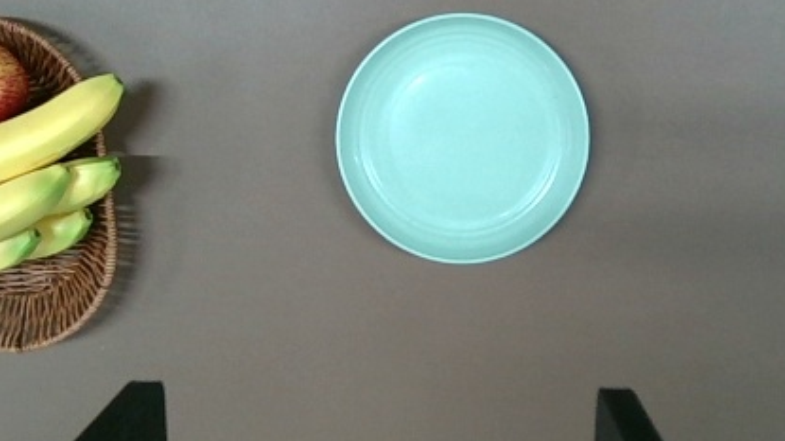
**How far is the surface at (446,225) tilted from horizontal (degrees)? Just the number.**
21

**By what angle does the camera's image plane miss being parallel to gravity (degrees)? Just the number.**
75

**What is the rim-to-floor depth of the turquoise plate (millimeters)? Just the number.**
19

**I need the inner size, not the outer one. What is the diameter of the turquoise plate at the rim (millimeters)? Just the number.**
186

